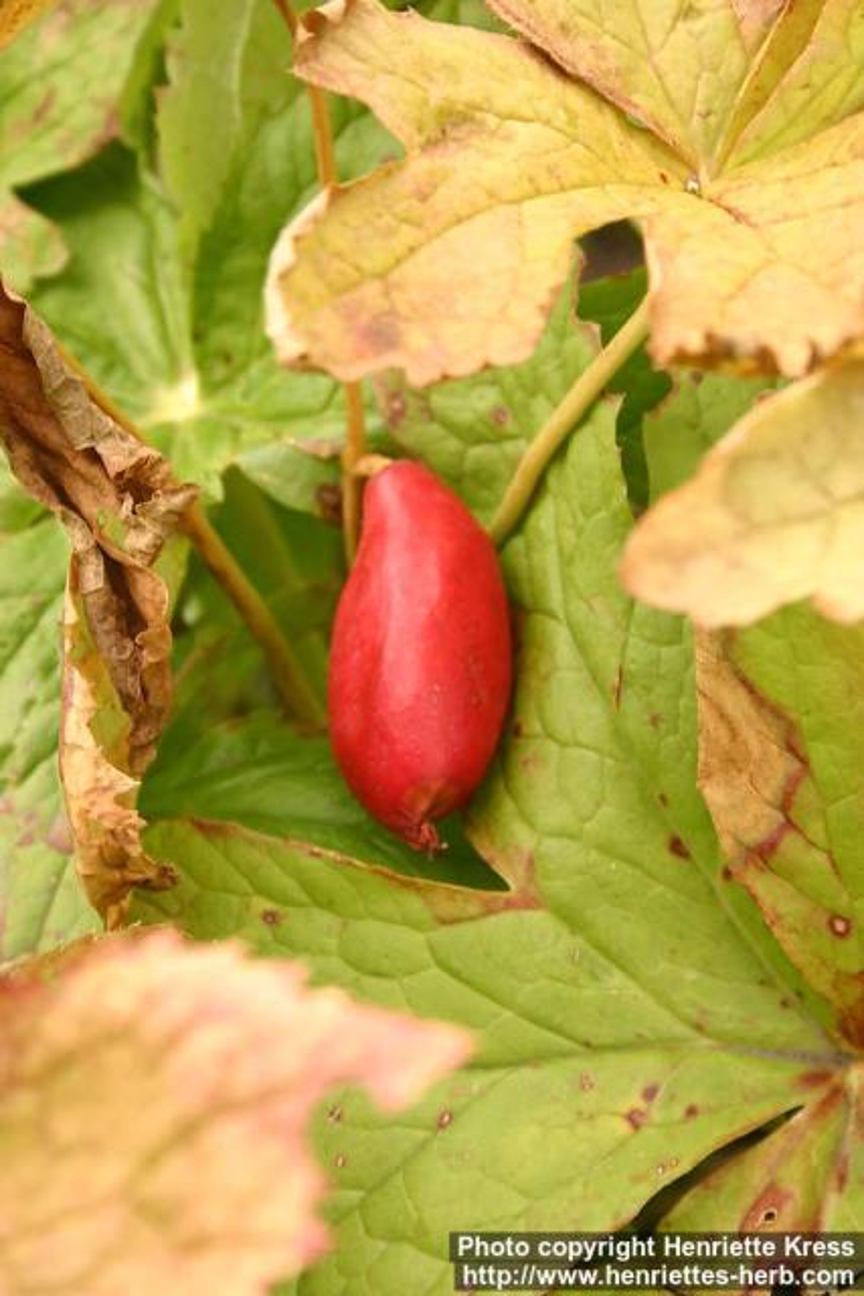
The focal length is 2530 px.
which farther the point at (x=840, y=383) or the plant stem @ (x=231, y=584) ... plant stem @ (x=231, y=584)
distance the plant stem @ (x=231, y=584) to the red fruit @ (x=419, y=655) (centimetres) ... 4
distance to the red fruit @ (x=419, y=655) minus distance to the point at (x=486, y=333) (centimetres) ... 5
range to the large green leaf @ (x=539, y=958) (centimetres) ... 36
